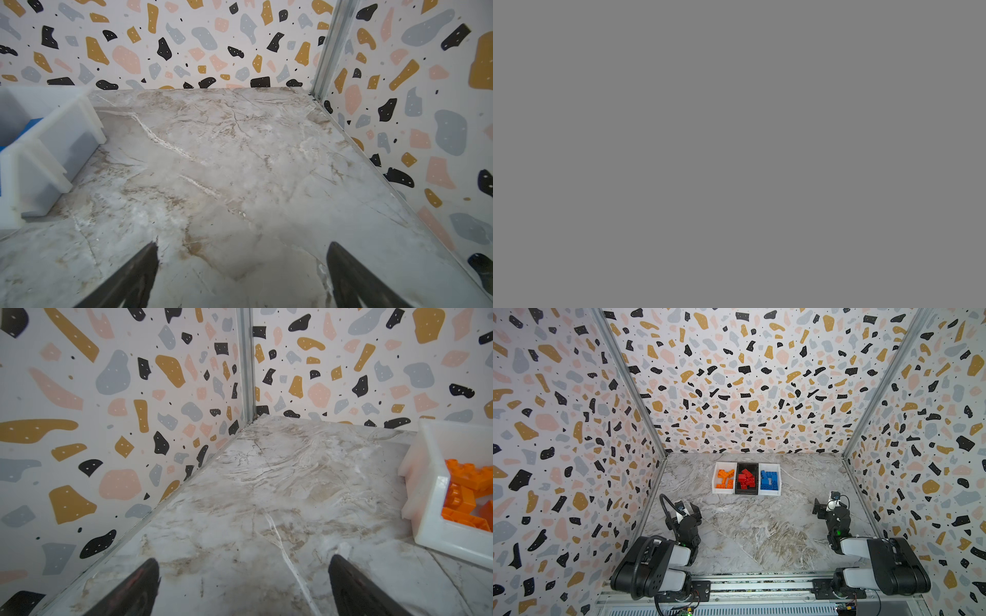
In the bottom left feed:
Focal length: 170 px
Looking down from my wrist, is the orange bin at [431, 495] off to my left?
No
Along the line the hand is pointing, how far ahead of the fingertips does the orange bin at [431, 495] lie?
7.6 centimetres
